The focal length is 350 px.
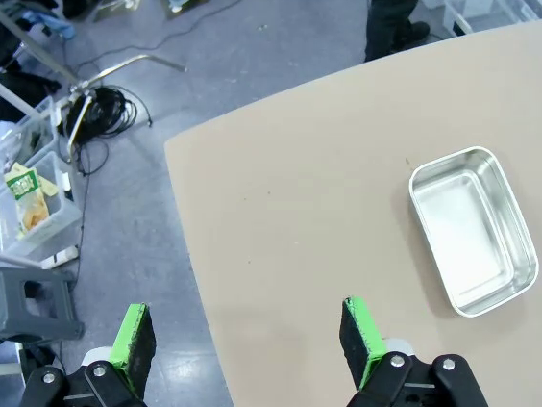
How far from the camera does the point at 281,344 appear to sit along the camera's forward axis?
0.410 meters

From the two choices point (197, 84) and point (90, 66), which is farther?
point (90, 66)

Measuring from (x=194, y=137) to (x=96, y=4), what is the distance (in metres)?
2.439

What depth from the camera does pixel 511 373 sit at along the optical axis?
13.18 inches

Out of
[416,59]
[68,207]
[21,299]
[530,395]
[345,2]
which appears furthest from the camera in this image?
[345,2]

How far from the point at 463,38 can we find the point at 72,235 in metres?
1.761

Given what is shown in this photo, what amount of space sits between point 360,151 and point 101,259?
4.645ft

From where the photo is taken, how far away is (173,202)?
1.480 m

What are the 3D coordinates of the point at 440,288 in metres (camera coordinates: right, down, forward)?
(0.211, 0.103, 0.390)

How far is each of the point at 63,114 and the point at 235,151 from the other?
5.796 feet

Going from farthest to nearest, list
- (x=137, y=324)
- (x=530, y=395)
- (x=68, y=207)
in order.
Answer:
(x=68, y=207) → (x=530, y=395) → (x=137, y=324)

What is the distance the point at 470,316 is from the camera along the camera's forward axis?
340mm

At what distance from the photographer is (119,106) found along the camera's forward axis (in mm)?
1694

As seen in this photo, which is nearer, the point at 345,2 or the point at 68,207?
the point at 68,207

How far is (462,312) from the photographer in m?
0.341

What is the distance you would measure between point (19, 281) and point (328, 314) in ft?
4.667

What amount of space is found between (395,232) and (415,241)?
0.029m

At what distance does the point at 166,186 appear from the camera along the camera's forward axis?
151.1 cm

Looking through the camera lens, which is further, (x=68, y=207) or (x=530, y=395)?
(x=68, y=207)

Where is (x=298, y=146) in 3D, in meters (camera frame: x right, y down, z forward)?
(0.038, -0.079, 0.479)

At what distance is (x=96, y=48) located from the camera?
1928mm

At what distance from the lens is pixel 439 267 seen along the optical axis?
0.363 m

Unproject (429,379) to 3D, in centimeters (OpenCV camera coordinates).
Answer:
(4.7, 5.2, 8.8)
